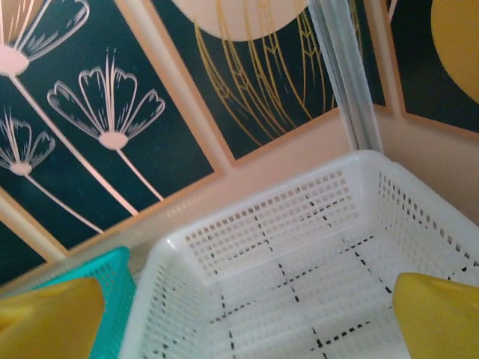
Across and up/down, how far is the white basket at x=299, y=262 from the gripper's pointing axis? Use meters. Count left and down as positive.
(-0.084, 0.220)
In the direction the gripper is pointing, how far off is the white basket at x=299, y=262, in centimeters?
26.3
